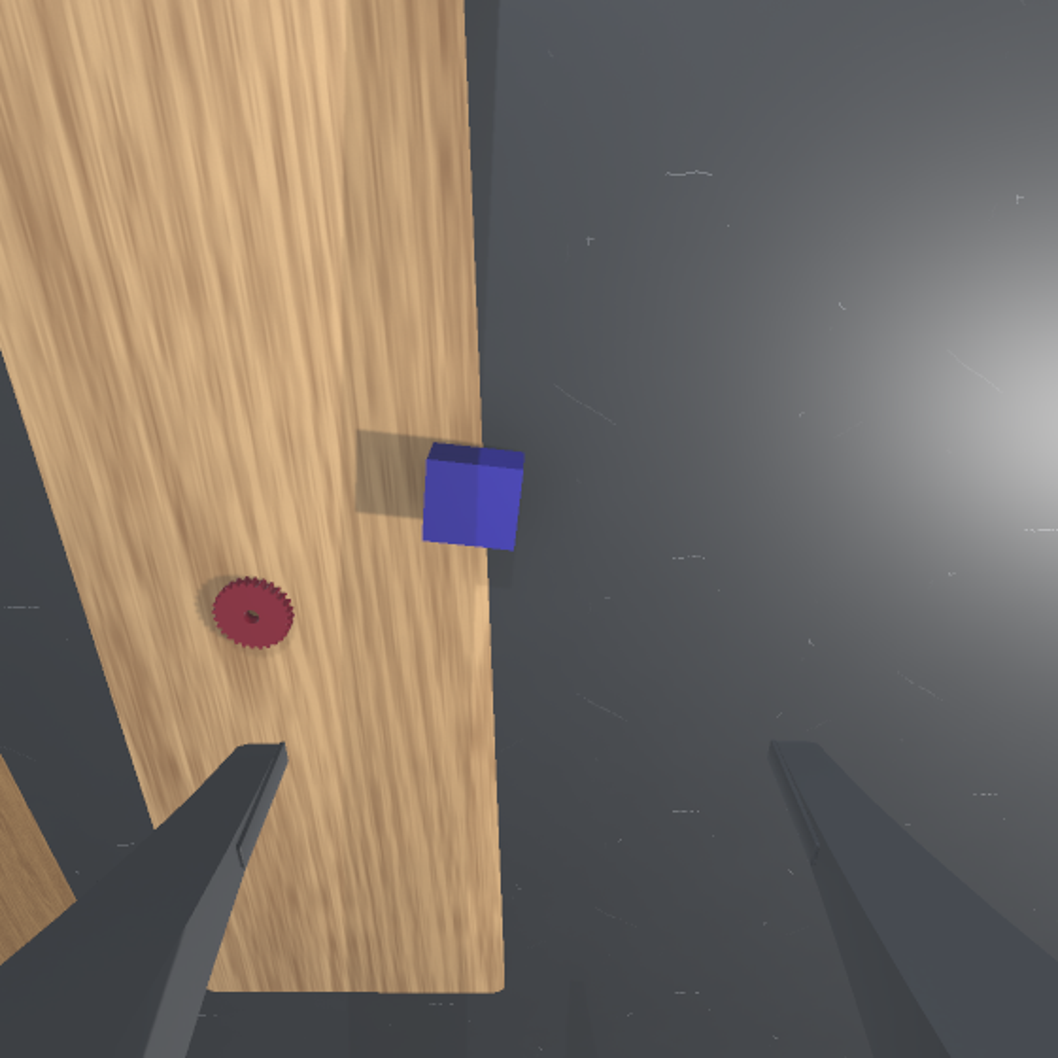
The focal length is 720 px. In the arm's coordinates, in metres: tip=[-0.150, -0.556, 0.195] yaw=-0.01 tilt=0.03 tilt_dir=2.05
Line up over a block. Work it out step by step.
Block: at (473, 495)
Spot straight below the gripper: (533, 391)
Offset right in the picture: about -0.028 m
Offset up in the picture: about -0.044 m
Picture right, in the arm's axes = (cos(yaw), sin(yaw)) = (cos(-0.01), sin(-0.01)) = (1.000, -0.010)
Picture up, in the arm's axes = (-sin(yaw), cos(yaw)) = (0.010, 1.000)
Move = offset right * picture right + offset up * picture up = -0.028 * (1.000, -0.010) + (-0.044) * (0.010, 1.000) = (-0.028, -0.044) m
Target = tip + move = (-0.150, -0.556) + (-0.028, -0.044) = (-0.178, -0.600) m
Distance to move = sqrt((-0.028)^2 + (-0.044)^2) = 0.052 m
Lined up already (within 0.02 m)? 0.052 >= 0.02, so no
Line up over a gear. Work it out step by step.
Gear: at (257, 601)
Spot straight below the gripper: (533, 391)
Offset right in the picture: about -0.148 m
Offset up in the picture: about -0.113 m
Picture right, in the arm's axes = (cos(yaw), sin(yaw)) = (cos(-0.01), sin(-0.01)) = (1.000, -0.010)
Picture up, in the arm's axes = (-sin(yaw), cos(yaw)) = (0.010, 1.000)
Move = offset right * picture right + offset up * picture up = -0.148 * (1.000, -0.010) + (-0.113) * (0.010, 1.000) = (-0.149, -0.112) m
Target = tip + move = (-0.150, -0.556) + (-0.149, -0.112) = (-0.299, -0.668) m
Distance to move = sqrt((-0.149)^2 + (-0.112)^2) = 0.186 m
Lined up already (within 0.02 m)? 0.186 >= 0.02, so no
